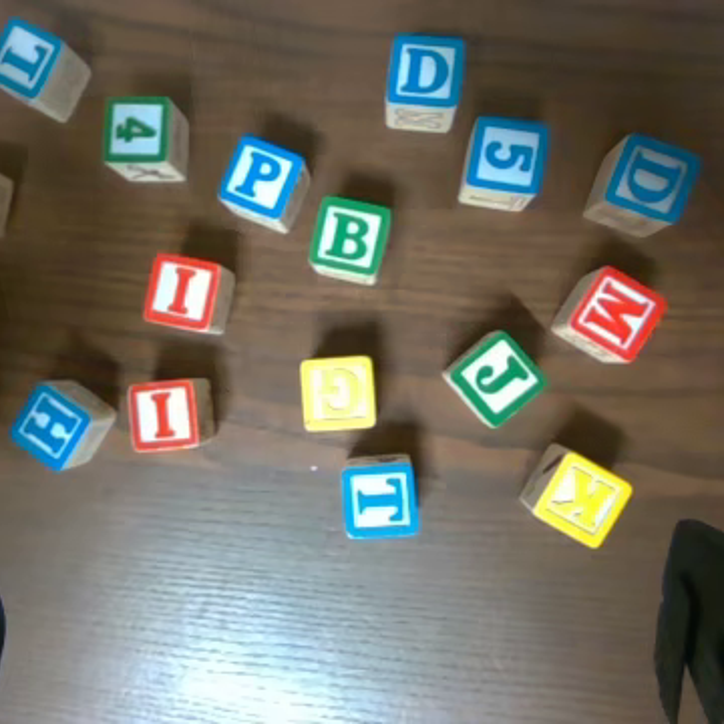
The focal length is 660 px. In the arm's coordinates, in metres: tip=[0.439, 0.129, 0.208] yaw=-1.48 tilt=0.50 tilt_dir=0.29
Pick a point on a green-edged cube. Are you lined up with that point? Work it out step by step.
Green-edged cube: at (350, 232)
Where the gripper would land: (359, 469)
Offset right in the image ≈ -0.004 m
Offset up in the image ≈ 0.101 m
Image right, in the arm's axes = (cos(yaw), sin(yaw)) = (cos(-1.48), sin(-1.48)) = (0.091, -0.996)
Image up, in the arm's axes = (-sin(yaw), cos(yaw)) = (0.996, 0.091)
Move = offset right × image right + offset up × image up = -0.004 × (0.091, -0.996) + 0.101 × (0.996, 0.091) = (0.100, 0.013) m
New position = tip + move = (0.439, 0.129) + (0.100, 0.013) = (0.539, 0.142) m
Distance to move = √(0.100² + 0.013²) = 0.101 m
Lined up (within 0.02 m)? 0.101 ≥ 0.02, so no
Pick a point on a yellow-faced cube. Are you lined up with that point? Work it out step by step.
Yellow-faced cube: at (338, 381)
Where the gripper would land: (359, 469)
Offset right in the image ≈ -0.010 m
Offset up in the image ≈ 0.037 m
Image right, in the arm's axes = (cos(yaw), sin(yaw)) = (cos(-1.48), sin(-1.48)) = (0.091, -0.996)
Image up, in the arm's axes = (-sin(yaw), cos(yaw)) = (0.996, 0.091)
Move = offset right × image right + offset up × image up = -0.010 × (0.091, -0.996) + 0.037 × (0.996, 0.091) = (0.036, 0.013) m
New position = tip + move = (0.439, 0.129) + (0.036, 0.013) = (0.475, 0.142) m
Distance to move = √(0.036² + 0.013²) = 0.038 m
Lined up (within 0.02 m)? 0.038 ≥ 0.02, so no
